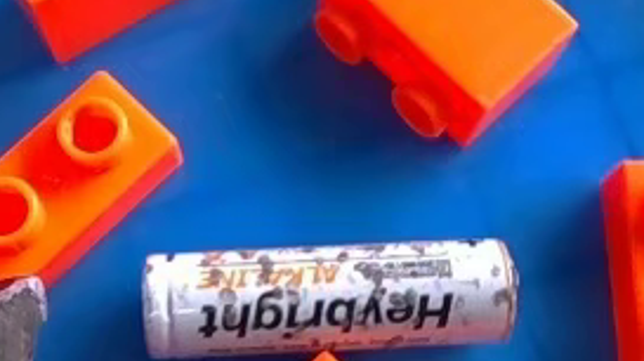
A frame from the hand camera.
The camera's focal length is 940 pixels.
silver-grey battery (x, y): (326,298)
